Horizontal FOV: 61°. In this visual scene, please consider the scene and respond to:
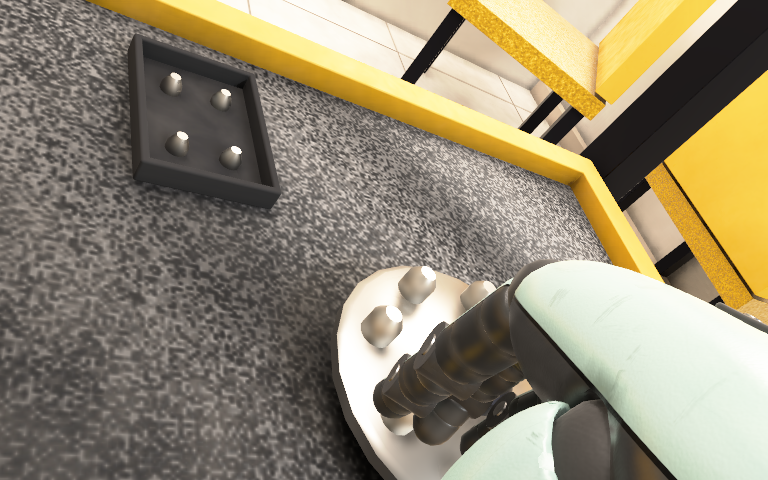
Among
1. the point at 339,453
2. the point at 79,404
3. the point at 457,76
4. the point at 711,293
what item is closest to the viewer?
the point at 79,404

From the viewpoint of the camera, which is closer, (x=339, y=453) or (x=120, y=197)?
(x=339, y=453)

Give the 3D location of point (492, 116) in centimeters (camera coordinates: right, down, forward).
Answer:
(41.5, -47.2, 250.3)

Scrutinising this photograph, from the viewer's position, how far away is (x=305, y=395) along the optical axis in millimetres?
392

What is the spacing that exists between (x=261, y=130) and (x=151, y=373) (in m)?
0.226

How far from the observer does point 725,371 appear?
0.243 ft

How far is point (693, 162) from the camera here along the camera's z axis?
1.673m

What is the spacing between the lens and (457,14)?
1.827 meters

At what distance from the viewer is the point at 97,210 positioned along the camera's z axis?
393 millimetres

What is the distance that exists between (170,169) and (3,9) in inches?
6.93

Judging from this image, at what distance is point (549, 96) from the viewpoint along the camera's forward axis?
2.309 m

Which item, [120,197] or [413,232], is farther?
[413,232]

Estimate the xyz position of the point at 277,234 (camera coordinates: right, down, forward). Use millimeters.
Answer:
(-76, -4, 469)

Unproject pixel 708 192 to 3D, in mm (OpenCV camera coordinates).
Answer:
(802, -117, 1619)

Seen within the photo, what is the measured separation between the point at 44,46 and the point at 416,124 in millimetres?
361

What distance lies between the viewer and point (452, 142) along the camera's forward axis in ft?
2.376

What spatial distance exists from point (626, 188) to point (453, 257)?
419 millimetres

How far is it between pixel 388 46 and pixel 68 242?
7.008 ft

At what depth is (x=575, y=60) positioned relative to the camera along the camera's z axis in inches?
76.62

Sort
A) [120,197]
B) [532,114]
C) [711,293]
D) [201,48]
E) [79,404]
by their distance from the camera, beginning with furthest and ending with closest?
[532,114], [711,293], [201,48], [120,197], [79,404]

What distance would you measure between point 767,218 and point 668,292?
1.610 metres

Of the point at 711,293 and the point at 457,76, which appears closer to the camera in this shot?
the point at 711,293

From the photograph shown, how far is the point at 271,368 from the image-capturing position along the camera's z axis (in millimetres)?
390
